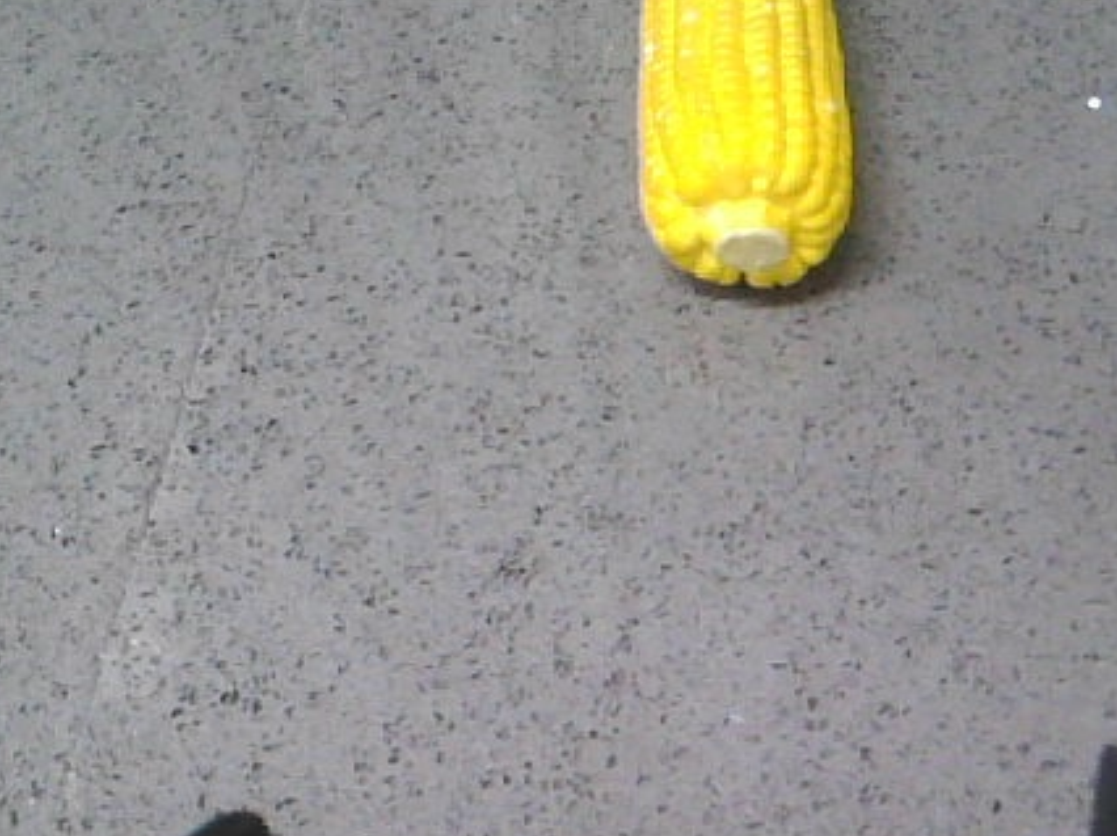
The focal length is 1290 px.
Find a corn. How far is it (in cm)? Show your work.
Position in the image: (745, 108)
Edges: (638, 117), (853, 117)
Apparent size = 853 - 638 = 215 px
Real size: about 5.1 cm
Depth = focal length * real size / apparent size = 1290 * 5.1 / 215 = 30.6 cm
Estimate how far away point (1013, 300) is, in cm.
32.1
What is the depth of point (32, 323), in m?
0.32
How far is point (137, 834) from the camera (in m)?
0.26
